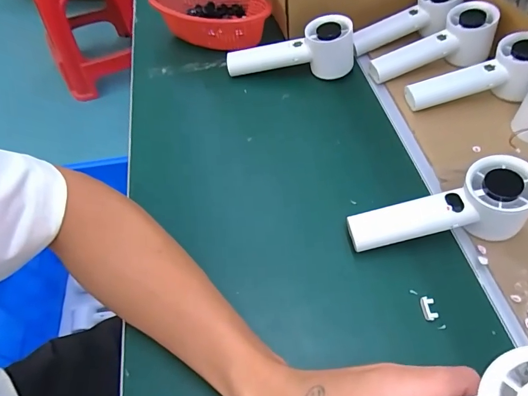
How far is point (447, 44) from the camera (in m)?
0.458
